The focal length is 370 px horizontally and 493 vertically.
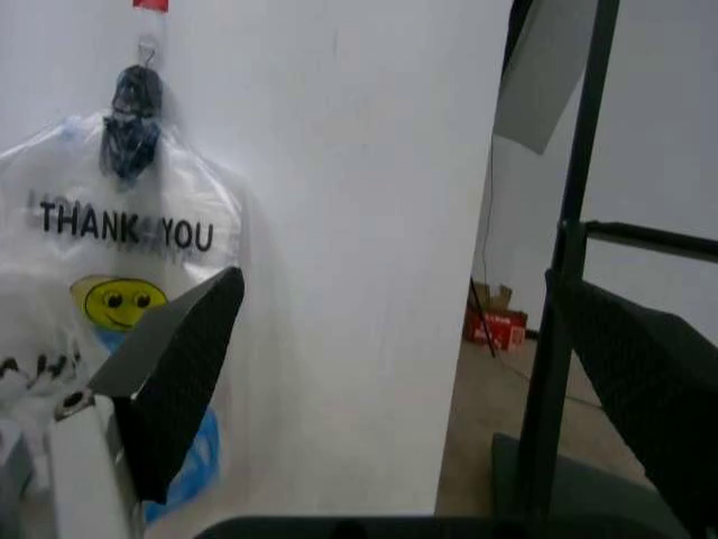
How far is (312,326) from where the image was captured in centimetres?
56.6

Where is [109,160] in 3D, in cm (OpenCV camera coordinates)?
(-33.6, -11.5, 49.3)

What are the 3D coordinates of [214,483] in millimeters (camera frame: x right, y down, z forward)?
(-226, 254, 582)

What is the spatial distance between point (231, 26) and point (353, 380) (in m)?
0.43

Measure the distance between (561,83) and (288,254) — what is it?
1.58 m

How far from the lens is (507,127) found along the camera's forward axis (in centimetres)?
182.3

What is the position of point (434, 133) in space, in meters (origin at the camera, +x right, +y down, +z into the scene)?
(0.119, -0.156, 0.545)

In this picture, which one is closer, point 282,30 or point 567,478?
point 282,30

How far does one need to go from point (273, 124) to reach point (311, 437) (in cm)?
36.8

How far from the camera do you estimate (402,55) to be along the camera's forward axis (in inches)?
20.99

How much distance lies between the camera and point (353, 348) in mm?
572

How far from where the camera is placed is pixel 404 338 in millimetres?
573

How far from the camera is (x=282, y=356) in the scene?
22.38 inches

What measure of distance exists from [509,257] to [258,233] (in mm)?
2003

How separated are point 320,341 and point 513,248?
1.95 metres

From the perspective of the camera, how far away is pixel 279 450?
0.58 m

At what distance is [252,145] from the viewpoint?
0.54 m

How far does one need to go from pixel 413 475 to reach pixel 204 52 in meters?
0.59

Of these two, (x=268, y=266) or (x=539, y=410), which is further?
(x=539, y=410)

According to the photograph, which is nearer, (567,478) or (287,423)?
(287,423)

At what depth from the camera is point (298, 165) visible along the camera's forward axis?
54.2 centimetres
